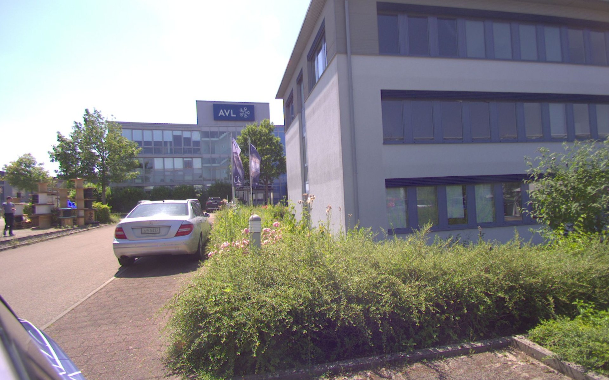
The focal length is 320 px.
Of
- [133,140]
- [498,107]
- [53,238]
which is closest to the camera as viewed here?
[498,107]

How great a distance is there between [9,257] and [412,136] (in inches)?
531

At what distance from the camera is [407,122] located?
38.7 ft

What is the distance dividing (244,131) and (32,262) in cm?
3054

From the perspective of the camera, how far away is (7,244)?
38.8ft

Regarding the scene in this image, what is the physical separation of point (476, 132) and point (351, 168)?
5.53 meters

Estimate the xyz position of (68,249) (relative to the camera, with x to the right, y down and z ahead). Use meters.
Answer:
(-7.55, 1.92, 10.32)

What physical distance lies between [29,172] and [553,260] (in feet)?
148

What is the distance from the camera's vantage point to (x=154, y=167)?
41.3 m

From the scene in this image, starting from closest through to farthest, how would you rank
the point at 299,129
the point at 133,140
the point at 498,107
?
the point at 498,107, the point at 299,129, the point at 133,140

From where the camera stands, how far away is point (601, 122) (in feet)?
46.0

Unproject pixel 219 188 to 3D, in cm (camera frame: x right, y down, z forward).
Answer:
(-1014, -7, 3971)

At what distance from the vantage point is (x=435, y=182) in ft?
38.6

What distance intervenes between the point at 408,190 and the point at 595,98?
948 centimetres

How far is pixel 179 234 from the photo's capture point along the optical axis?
22.0ft

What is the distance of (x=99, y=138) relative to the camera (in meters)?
30.2

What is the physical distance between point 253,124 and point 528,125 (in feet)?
95.8

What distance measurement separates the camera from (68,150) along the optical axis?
1150 inches

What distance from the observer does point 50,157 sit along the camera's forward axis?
97.1 ft

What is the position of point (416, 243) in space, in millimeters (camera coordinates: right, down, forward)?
(4254, 1928, 11524)

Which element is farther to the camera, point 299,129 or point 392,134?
point 299,129

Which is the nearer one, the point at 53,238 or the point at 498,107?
the point at 498,107

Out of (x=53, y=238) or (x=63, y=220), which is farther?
(x=63, y=220)
